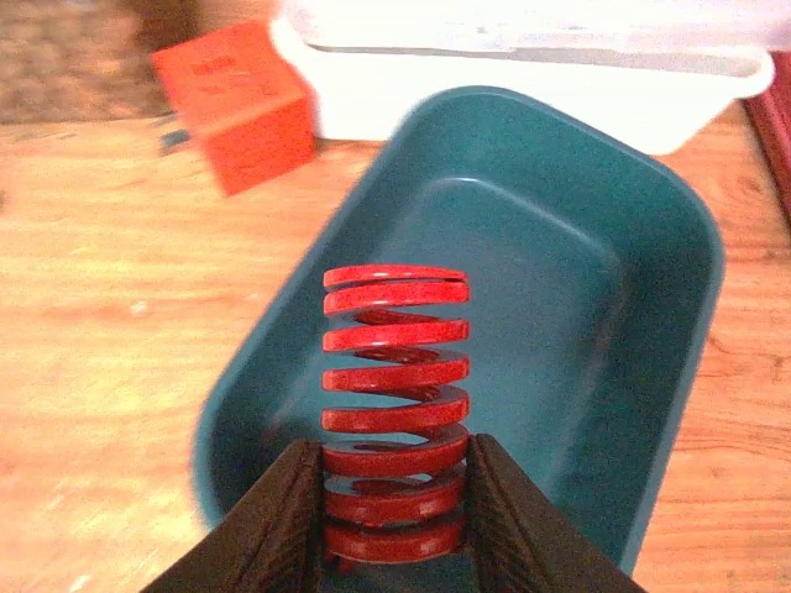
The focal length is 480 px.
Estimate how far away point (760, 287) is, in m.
0.294
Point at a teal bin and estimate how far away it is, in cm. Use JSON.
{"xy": [588, 252], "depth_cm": 28.4}
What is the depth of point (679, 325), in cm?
21.7
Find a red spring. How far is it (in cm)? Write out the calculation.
Position in the image: (391, 515)
Opposite edges: (394, 264), (394, 562)
Size in pixels = 562 - 264 = 298 px
True size ≈ 5.2 cm
Distance = focal length * true size / size in pixels = 480 * 5.2 / 298 = 8.4 cm
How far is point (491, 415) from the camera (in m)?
0.246
